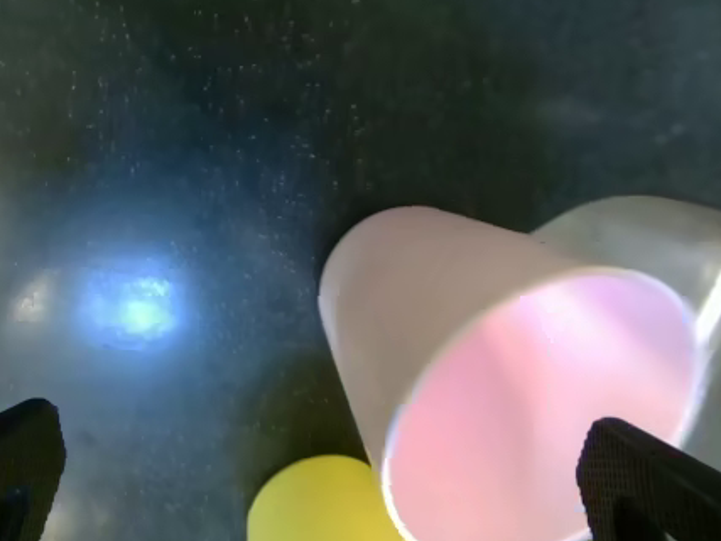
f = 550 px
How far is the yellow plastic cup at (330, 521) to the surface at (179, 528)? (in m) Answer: 0.061
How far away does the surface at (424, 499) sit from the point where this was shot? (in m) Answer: 0.134
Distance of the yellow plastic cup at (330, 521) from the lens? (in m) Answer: 0.179
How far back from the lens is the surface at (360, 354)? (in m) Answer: 0.137
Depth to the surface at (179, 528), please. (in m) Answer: 0.195
